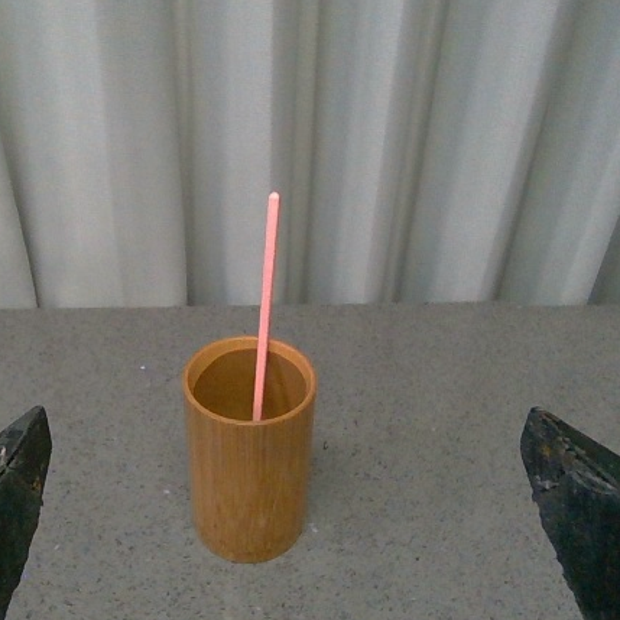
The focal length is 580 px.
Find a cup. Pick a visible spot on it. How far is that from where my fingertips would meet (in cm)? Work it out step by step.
Where the fingertips would meet: pixel (272, 422), depth: about 10.0 cm
Cup: pixel (247, 466), depth: about 32.6 cm
Ahead = object depth - fingertip depth = 32.6 - 10.0 = 22.6 cm
Right of the fingertips: about 0.4 cm
Down from the fingertips: about 7.6 cm
Distance = sqrt(ahead^2 + right^2 + down^2) = sqrt(22.6^2 + 0.4^2 + 7.6^2) = 23.8 cm
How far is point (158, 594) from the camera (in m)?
0.36
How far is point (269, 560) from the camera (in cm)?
37.9
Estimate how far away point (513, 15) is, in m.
0.53
